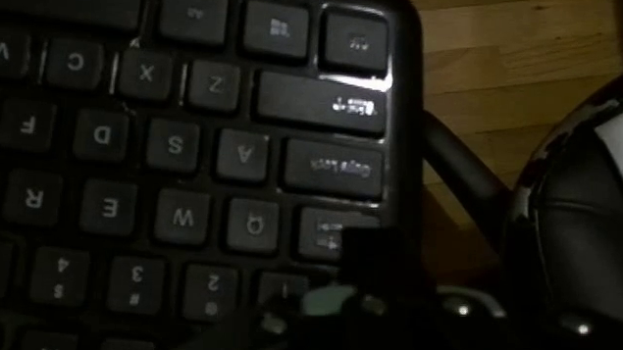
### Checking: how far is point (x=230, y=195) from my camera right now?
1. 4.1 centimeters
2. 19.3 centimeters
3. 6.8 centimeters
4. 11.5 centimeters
2

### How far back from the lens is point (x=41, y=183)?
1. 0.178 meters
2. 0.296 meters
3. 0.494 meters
1

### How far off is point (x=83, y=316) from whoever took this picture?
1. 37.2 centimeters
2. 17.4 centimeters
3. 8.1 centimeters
2

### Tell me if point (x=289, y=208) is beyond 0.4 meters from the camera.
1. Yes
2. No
2

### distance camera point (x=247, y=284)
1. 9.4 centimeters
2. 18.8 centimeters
2

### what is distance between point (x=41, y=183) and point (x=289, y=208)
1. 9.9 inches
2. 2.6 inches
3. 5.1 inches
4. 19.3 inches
2

